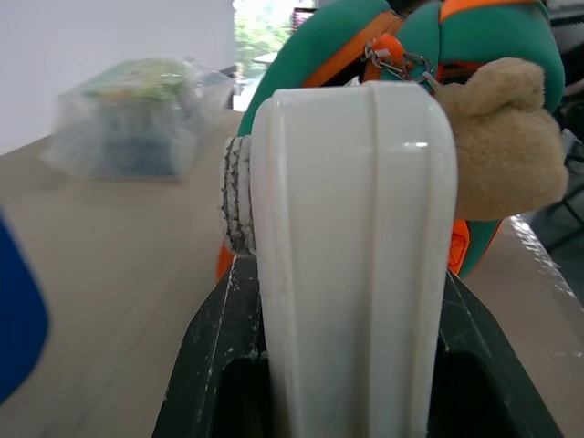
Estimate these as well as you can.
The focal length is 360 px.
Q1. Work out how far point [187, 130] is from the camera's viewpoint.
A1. Estimated at 53.8 centimeters.

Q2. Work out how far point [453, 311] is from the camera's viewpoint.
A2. Estimated at 6.7 centimeters.

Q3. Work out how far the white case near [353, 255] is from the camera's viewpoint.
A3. Estimated at 5.8 centimeters.

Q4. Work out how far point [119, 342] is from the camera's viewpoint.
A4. Estimated at 28.3 centimeters.

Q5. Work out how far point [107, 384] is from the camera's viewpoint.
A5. Estimated at 25.3 centimeters.

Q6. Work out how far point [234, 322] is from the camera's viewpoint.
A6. Estimated at 6.4 centimeters.

